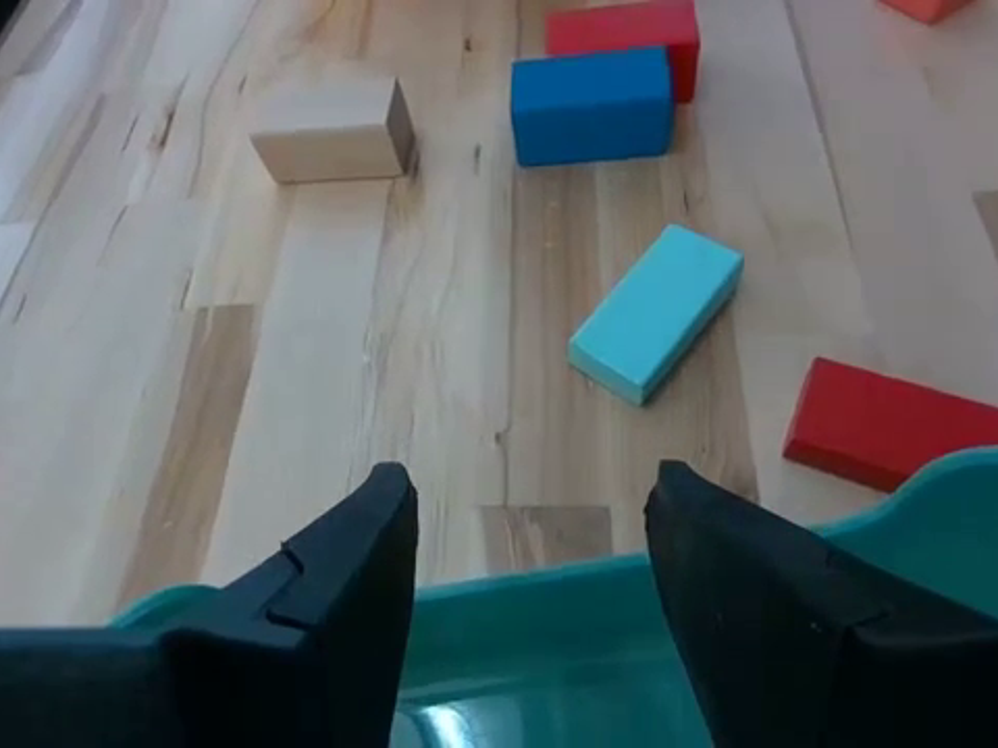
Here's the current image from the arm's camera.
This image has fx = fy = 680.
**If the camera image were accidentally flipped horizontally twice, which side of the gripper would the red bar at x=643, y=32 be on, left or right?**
right

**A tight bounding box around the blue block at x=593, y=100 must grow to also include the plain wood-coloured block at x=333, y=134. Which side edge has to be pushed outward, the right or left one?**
left

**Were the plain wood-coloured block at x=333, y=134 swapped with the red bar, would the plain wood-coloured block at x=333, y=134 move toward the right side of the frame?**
yes

